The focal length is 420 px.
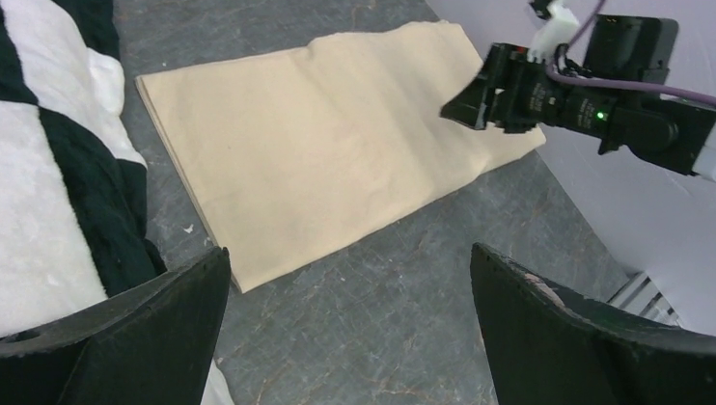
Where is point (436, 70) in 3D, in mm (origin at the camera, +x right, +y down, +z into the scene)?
(137, -230, 729)

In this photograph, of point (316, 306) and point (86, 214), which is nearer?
point (86, 214)

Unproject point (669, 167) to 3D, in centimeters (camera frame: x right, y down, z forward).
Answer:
(28.1, -3.2, 37.6)

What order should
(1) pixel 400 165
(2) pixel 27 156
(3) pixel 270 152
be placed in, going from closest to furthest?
(2) pixel 27 156, (3) pixel 270 152, (1) pixel 400 165

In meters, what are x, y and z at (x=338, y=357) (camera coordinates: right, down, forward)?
(-0.022, 0.169, 0.456)

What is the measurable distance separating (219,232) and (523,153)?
53.6 centimetres

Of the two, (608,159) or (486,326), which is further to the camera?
(608,159)

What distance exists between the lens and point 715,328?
66.7 cm

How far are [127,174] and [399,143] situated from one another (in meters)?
0.375

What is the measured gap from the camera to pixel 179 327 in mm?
104

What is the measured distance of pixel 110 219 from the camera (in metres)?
0.291

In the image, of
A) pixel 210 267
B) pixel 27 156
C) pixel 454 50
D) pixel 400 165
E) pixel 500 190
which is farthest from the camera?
pixel 454 50

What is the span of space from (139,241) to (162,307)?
0.854 ft

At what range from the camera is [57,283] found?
23.2cm

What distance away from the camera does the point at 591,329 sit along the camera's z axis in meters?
0.075

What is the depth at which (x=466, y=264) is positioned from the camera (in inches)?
22.84

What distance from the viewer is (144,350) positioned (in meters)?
0.086

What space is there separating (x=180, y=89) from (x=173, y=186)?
0.140 m

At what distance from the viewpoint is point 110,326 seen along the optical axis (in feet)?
0.256

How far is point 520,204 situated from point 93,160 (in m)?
0.592

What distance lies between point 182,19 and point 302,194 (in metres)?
0.307

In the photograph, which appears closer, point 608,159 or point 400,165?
point 400,165

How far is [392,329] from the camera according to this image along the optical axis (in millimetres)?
495
